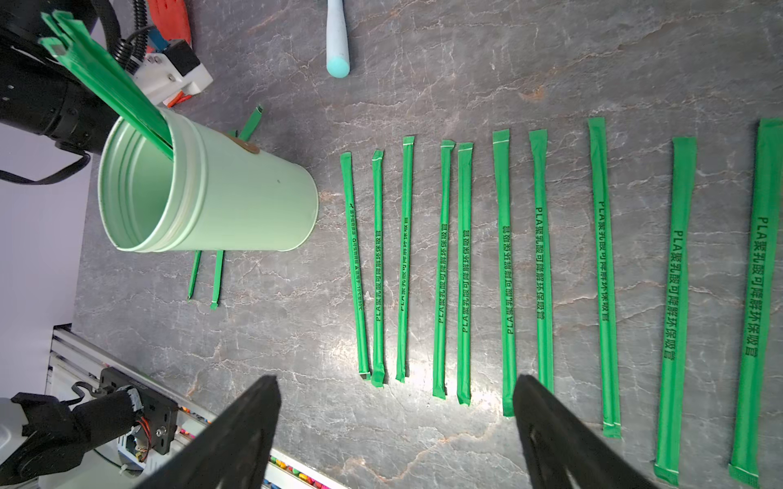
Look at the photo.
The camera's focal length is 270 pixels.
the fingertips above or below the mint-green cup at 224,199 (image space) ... below
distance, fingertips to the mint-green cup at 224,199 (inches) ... 8.0
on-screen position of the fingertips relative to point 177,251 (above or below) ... below
